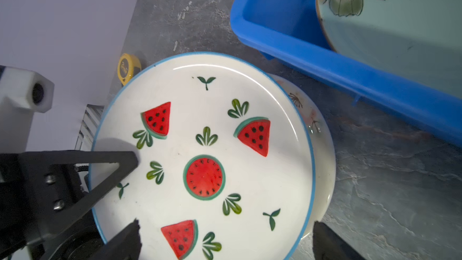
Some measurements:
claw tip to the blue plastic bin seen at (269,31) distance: 123 mm
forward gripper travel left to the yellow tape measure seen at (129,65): 299 mm
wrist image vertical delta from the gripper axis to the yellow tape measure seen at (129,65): Up by 38 mm
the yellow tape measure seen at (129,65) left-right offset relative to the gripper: Left by 182 mm
